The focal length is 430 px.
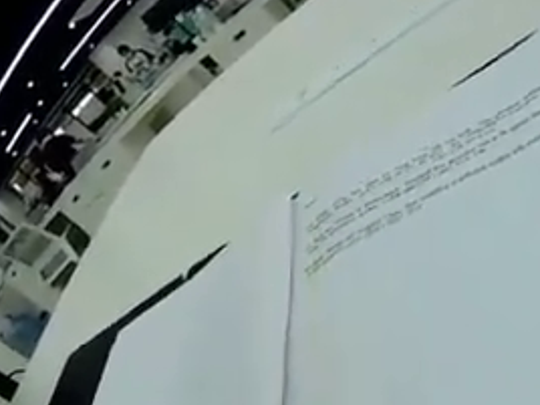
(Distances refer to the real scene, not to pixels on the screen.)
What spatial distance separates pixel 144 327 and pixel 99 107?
605.6cm

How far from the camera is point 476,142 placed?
0.164 meters

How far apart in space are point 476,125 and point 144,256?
1.128 feet

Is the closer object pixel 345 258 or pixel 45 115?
pixel 345 258

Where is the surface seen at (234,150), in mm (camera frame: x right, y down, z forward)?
(-37, -56, 451)

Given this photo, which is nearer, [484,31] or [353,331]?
[353,331]

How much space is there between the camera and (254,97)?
1.828 ft

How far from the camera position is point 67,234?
2.866 meters

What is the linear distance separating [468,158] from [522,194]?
0.037 metres

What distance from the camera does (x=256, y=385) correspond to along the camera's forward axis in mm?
159

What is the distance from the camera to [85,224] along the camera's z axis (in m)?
2.685

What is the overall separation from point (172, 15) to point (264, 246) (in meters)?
5.640

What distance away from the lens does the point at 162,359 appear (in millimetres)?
238

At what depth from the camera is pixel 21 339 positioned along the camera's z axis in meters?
3.257

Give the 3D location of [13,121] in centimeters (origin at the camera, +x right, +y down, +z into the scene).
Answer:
(-363.0, -127.8, 526.4)

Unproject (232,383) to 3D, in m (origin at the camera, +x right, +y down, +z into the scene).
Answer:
(-0.015, 0.078, 0.171)

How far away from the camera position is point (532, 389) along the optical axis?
8.3 centimetres

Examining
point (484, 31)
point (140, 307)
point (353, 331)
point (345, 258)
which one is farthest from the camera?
point (140, 307)

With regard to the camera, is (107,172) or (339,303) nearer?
(339,303)

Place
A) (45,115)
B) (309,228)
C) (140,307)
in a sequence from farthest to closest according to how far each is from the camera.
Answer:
(45,115)
(140,307)
(309,228)

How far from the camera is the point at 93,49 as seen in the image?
568.2 centimetres

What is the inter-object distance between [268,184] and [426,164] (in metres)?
0.155

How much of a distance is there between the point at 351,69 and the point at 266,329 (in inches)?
10.49
